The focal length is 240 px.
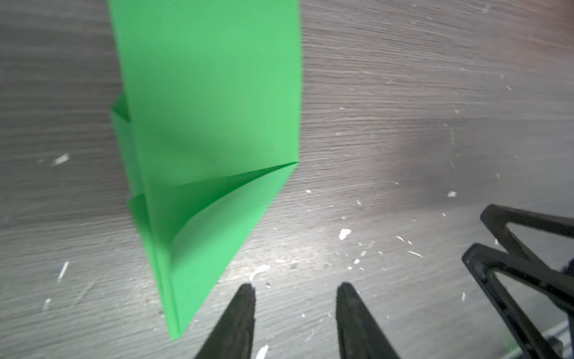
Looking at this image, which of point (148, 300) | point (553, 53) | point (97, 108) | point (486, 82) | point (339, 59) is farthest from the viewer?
point (553, 53)

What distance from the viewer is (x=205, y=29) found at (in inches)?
5.57

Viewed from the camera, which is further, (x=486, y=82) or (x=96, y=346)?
(x=486, y=82)

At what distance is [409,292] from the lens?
0.237 metres

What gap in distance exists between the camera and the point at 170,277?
0.148m

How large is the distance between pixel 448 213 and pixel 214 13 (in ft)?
0.889

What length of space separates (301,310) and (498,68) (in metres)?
0.317

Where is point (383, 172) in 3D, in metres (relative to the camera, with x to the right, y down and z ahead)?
(0.086, -0.007, 0.210)

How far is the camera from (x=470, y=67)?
23.7 centimetres

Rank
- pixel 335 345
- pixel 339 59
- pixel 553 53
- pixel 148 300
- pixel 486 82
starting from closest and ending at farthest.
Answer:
pixel 148 300, pixel 339 59, pixel 335 345, pixel 486 82, pixel 553 53

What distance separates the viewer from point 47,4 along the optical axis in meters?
0.120

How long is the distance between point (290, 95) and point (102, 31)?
115 mm

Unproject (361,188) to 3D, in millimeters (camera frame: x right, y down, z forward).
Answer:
(65, 6, 203)

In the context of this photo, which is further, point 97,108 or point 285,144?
point 285,144

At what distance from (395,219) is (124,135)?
0.720 ft

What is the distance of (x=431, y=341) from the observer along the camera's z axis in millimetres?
256

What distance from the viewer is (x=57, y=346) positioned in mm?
142

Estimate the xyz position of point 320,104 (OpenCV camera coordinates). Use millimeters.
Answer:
(27, -55, 180)

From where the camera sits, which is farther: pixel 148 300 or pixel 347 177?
pixel 347 177

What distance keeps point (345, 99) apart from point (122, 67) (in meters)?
0.151

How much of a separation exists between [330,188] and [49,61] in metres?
0.186

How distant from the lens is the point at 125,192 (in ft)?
0.470

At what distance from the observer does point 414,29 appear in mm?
205
